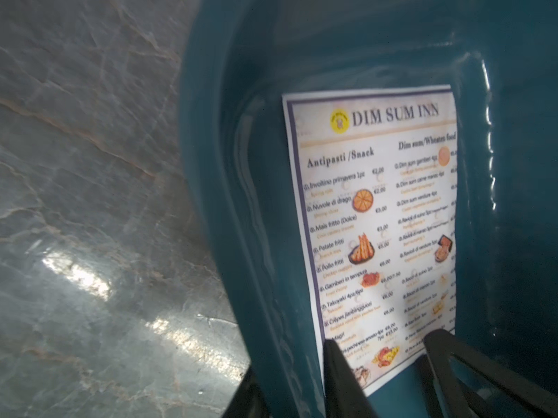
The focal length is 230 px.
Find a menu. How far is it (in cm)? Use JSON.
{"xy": [372, 142], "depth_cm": 13.6}
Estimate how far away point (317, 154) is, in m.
0.12
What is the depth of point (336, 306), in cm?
14.7
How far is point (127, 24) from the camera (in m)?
0.10
